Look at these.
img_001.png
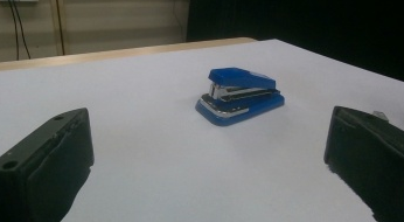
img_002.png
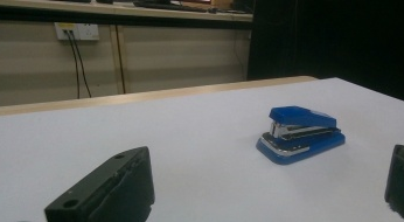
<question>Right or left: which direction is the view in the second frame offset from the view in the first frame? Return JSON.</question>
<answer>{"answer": "left"}</answer>
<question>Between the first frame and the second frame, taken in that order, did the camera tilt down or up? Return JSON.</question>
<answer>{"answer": "up"}</answer>
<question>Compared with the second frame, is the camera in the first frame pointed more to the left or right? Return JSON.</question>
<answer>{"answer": "right"}</answer>
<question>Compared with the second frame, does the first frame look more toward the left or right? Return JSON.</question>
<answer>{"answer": "right"}</answer>
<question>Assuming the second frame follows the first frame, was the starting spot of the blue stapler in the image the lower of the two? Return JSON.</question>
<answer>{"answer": "no"}</answer>
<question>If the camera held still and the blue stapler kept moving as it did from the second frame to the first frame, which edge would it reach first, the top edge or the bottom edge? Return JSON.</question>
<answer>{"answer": "the top edge"}</answer>
